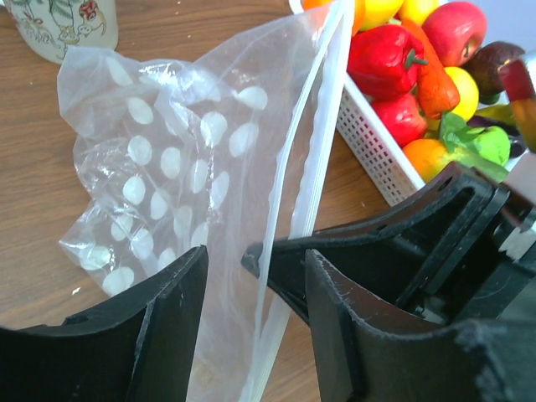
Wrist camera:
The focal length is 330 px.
<question>In an unaltered print of this photo, which half, left or right, should you tell a friend to check for the red fruit at 400,116?</question>
<answer>right</answer>
<question>Sideways bump of the red bell pepper at 386,60 with the gripper: leading edge is left or right, camera view?</question>
<answer>right</answer>
<question>Is it true that the red bell pepper at 386,60 is anywhere but the left half of the image?</question>
<answer>yes</answer>
<question>If the gripper must avoid moving toward the red fruit at 400,116, should it shift left or right in the camera image?</question>
<answer>left</answer>
